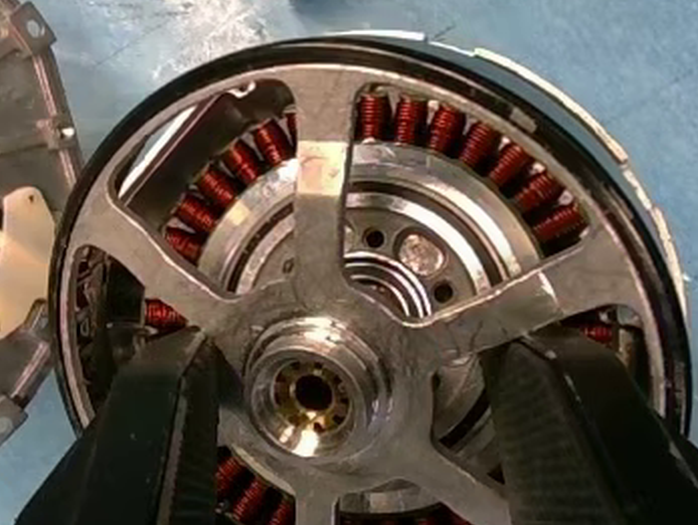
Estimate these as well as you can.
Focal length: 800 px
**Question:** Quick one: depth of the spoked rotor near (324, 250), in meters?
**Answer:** 0.098 meters

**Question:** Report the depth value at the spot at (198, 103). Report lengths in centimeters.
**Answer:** 11.1 centimeters

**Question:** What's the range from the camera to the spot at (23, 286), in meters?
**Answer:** 0.121 meters

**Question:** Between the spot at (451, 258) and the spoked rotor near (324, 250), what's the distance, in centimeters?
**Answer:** 2.3 centimeters

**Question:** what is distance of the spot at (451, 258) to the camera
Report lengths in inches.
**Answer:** 4.4 inches

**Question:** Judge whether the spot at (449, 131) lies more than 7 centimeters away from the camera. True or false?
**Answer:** true

